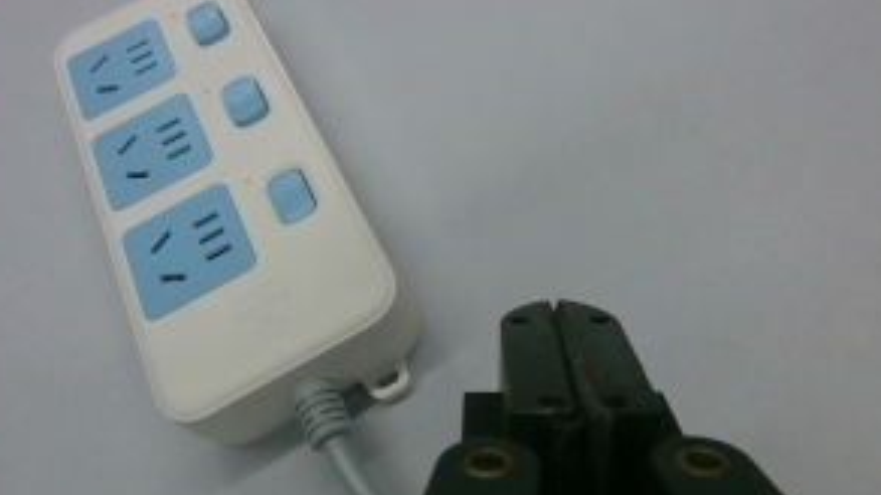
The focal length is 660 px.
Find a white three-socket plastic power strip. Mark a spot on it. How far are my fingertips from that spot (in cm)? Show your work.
Where the fingertips would meet: at (556, 354), depth ≈ 11.4 cm
White three-socket plastic power strip: at (224, 206), depth ≈ 19.1 cm
Forward = object depth − fingertip depth = 19.1 − 11.4 = 7.7 cm
Right of the fingertips ≈ -9.0 cm
Down from the fingertips ≈ -3.8 cm
Straight-line distance = √(forward² + right² + down²) = √(7.7² + (-9.0)² + (-3.8)²) = 12.4 cm
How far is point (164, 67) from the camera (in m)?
0.219
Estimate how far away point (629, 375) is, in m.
0.089
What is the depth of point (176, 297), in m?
0.181
